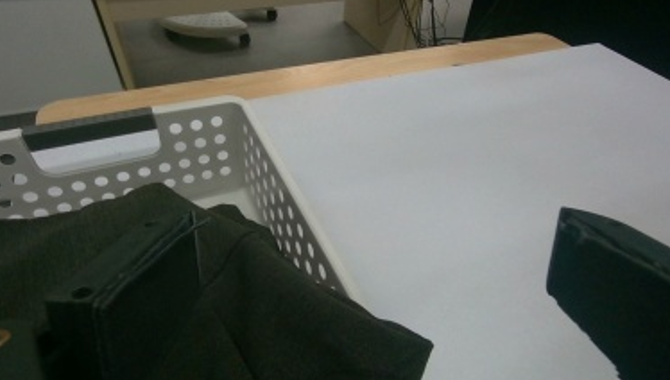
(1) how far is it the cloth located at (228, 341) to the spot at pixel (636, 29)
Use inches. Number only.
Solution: 54.1
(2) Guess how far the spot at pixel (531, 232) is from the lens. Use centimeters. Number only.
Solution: 32.8
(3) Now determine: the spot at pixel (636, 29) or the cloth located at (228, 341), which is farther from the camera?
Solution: spot at pixel (636, 29)
